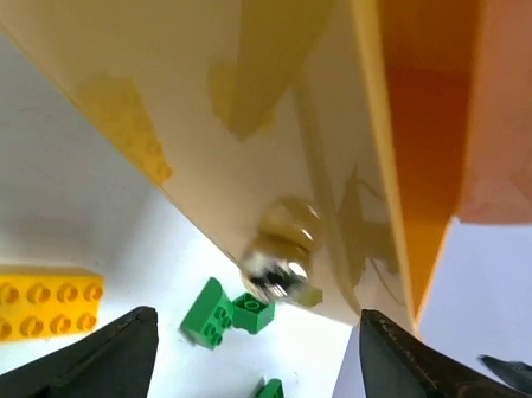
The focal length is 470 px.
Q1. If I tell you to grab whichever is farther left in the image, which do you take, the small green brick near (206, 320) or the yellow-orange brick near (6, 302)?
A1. The yellow-orange brick

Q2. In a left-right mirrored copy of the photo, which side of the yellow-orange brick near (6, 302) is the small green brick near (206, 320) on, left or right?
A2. Left

